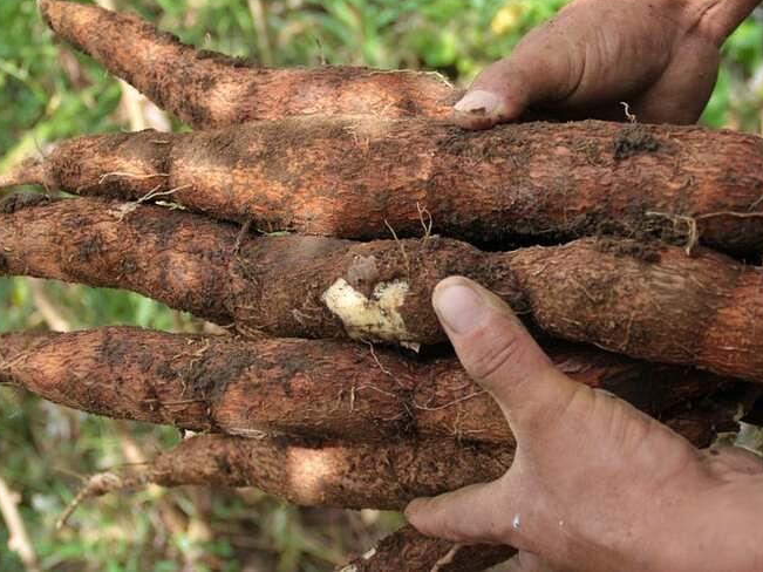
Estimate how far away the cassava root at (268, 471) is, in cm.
48.8
